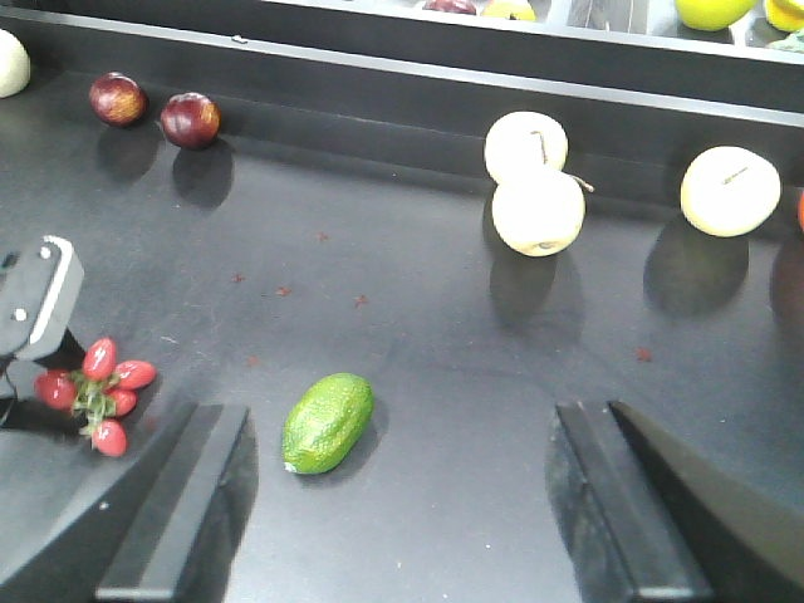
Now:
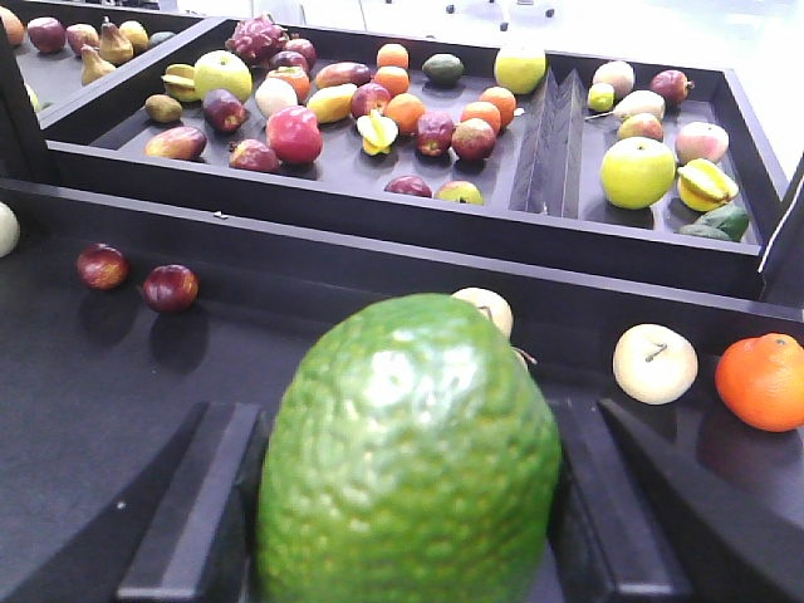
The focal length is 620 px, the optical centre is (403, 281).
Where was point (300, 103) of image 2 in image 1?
out of view
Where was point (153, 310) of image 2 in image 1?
[174, 144]
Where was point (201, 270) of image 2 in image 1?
[223, 102]
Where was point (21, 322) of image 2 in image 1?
[39, 157]
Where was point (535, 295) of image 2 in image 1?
[594, 118]
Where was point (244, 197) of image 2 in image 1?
[265, 22]
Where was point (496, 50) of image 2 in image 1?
out of view
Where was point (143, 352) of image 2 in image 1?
[166, 187]
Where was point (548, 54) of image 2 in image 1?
out of view
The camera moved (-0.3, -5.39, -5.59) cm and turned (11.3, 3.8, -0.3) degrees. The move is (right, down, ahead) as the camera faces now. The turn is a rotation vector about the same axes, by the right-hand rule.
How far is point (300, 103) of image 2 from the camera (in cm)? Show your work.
Match in image 1: out of view, so can't triangulate
Depth: about 128.9 cm
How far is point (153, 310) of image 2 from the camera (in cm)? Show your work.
Match in image 1: (174, 144)
Lens distortion: small
Without the rotation = (174, 144) rotated by (-11.3, -3.8, 0.3) degrees = (133, 265)
Disparity in y = 265 - 310 = -45 px
Pixels from centre = 265 - 281 = -16 px
Depth = (focal length * move down - pixels from centre * move ahead) / disparity = (620 * (-5.39) - (-16) * (-5.59)) / (-45) = (-3341.8 - 89.44) / (-45) = -3431.24 / (-45) = 76.2 cm
